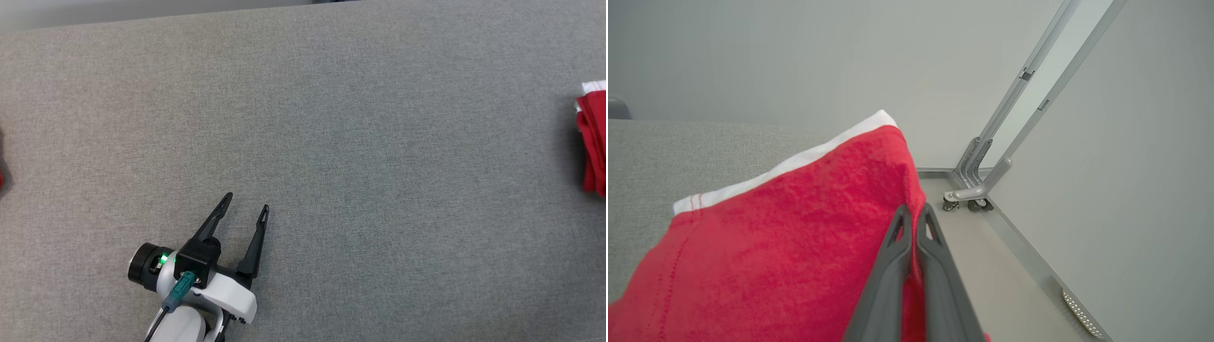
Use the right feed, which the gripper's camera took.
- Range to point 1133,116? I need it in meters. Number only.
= 0.439
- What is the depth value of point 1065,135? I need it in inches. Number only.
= 21.1
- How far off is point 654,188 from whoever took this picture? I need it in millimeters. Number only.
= 173
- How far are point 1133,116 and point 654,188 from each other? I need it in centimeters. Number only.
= 70.1
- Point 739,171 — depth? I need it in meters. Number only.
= 0.215
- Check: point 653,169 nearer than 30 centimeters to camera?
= Yes
